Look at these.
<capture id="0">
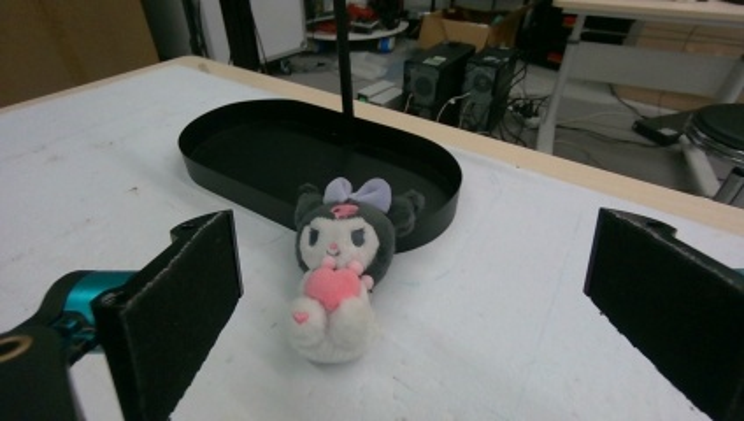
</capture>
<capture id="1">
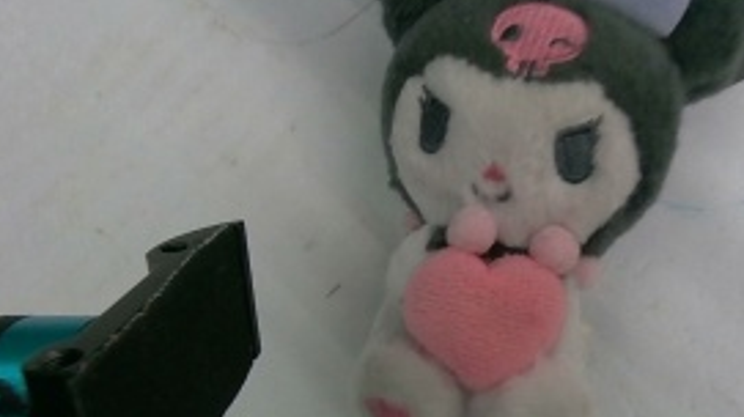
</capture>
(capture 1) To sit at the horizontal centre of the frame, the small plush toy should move left.
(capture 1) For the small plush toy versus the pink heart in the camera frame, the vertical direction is up.
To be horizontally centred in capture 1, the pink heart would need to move left.
